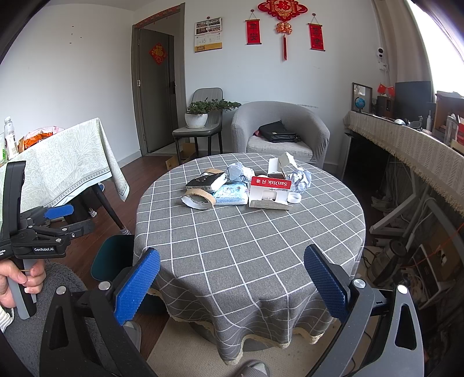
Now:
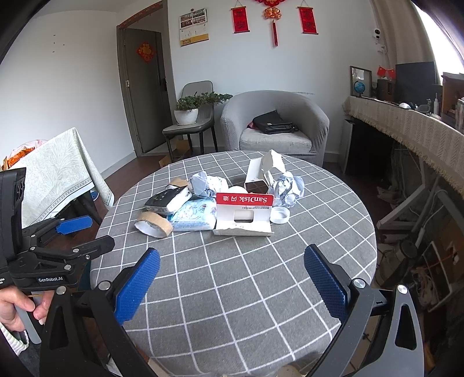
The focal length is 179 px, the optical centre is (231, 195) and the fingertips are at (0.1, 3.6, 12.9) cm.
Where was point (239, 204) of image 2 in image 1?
[267, 186]
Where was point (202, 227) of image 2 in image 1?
[238, 202]
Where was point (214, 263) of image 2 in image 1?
[251, 225]
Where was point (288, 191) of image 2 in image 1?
[301, 180]
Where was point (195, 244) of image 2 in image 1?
[233, 214]
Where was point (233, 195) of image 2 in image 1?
[263, 178]
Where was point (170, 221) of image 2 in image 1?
[213, 196]
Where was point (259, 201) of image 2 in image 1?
[281, 185]
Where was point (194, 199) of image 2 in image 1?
[229, 183]
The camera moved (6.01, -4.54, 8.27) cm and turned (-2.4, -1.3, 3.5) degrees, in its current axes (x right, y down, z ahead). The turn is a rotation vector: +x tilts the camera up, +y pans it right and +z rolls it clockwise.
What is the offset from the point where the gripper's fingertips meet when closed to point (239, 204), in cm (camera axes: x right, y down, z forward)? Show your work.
In image 1: (267, 186)
Lens distortion: small
With the camera's turn undone = (267, 186) rotated by (2.4, 1.3, -3.5) degrees = (271, 176)
Shift in x = 271 - 239 = 32 px
Pixels from centre = 271 - 231 = 40 px
Depth = (focal length · move right - pixels from centre · move ahead) / shift = (179 · 6.01 - 40 · 8.27) / 32 = (1075.79 - 330.8) / 32 = 744.99 / 32 = 23.3 cm
Right of the camera = (x - centre x) · depth / focal length = (239 - 231) · 23.3 / 179 = 1.0 cm
Down from the camera = (y - centre y) · depth / focal length = (204 - 195) · 23.3 / 179 = 1.2 cm
From the fingertips = (right, down, depth) - fingertips = (1.0, 1.2, 23.3) - (0.1, 3.6, 12.9) = (0.9, -2.4, 10.4) cm
Between the fingers? no
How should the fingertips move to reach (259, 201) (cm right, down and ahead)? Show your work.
In image 1: (281, 185)
Lens distortion: small
With the camera's turn undone = (281, 185) rotated by (2.4, 1.3, -3.5) degrees = (285, 174)
Shift in y = 174 - 201 = -27 px
Pixels from centre = 174 - 195 = -21 px
Depth = (focal length · move down - pixels from centre · move ahead) / shift = (179 · (-4.54) - (-21) · 8.27) / (-27) = (-812.66 - (-173.67)) / (-27) = -638.99 / (-27) = 23.7 cm
Right of the camera = (x - centre x) · depth / focal length = (259 - 231) · 23.7 / 179 = 3.7 cm
Down from the camera = (y - centre y) · depth / focal length = (201 - 195) · 23.7 / 179 = 0.8 cm
From the fingertips = (right, down, depth) - fingertips = (3.7, 0.8, 23.7) - (0.1, 3.6, 12.9) = (3.6, -2.8, 10.8) cm
Between the fingers? no
